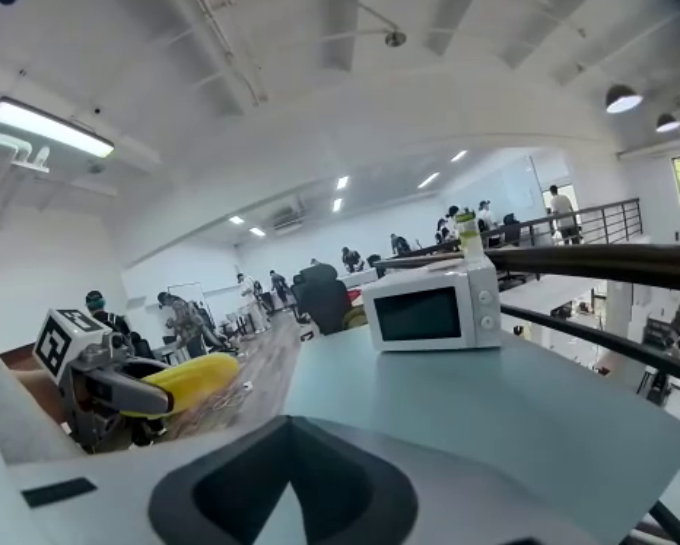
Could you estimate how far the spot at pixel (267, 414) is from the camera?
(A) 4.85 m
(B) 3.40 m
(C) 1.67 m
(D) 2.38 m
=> C
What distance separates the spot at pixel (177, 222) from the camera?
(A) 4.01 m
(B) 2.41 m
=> B
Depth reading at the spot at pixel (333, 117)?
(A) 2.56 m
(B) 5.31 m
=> A
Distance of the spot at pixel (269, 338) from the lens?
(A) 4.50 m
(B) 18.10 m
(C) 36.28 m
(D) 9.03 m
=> A
